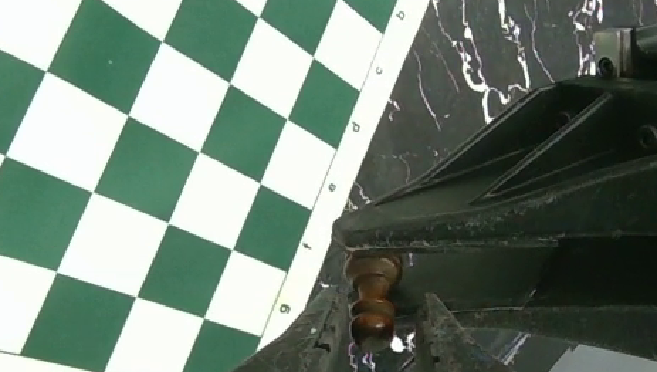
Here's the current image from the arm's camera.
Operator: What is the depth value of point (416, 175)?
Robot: Maybe 0.393 metres.
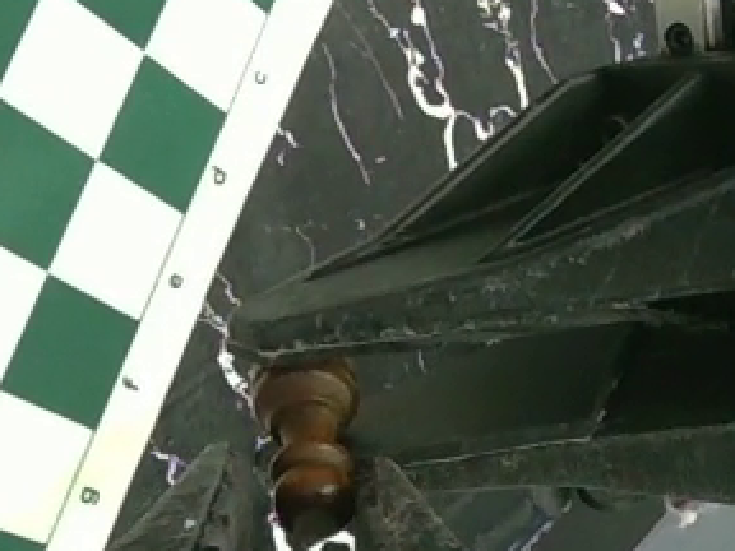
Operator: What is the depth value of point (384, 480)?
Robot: Maybe 0.125 metres.
